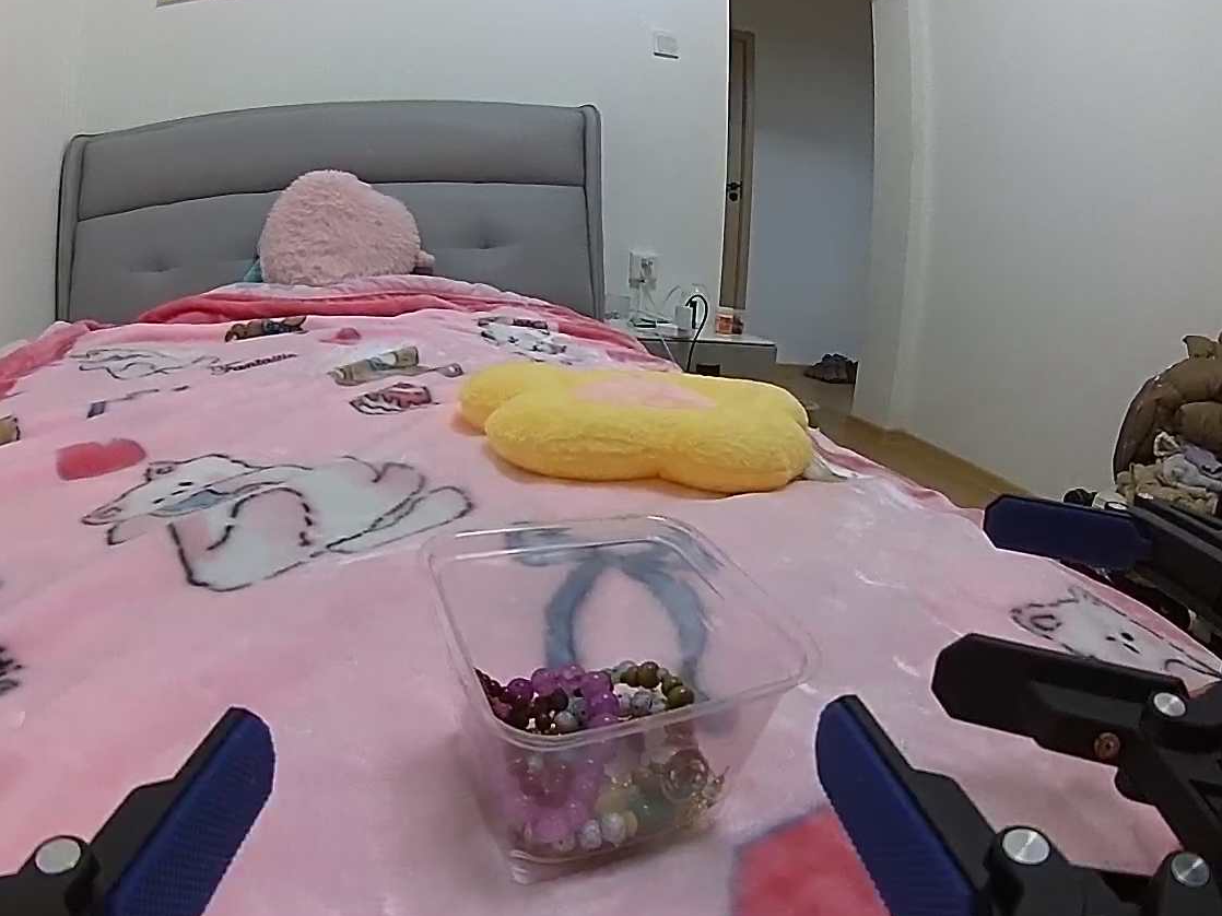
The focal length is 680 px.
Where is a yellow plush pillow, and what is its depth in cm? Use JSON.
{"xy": [701, 432], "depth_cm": 48.7}
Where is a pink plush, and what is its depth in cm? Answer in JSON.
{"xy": [330, 224], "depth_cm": 145.1}
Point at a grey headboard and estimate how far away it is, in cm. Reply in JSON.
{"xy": [501, 185], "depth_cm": 167.4}
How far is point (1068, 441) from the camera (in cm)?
168.1
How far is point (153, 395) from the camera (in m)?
0.672
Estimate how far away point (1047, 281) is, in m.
1.652
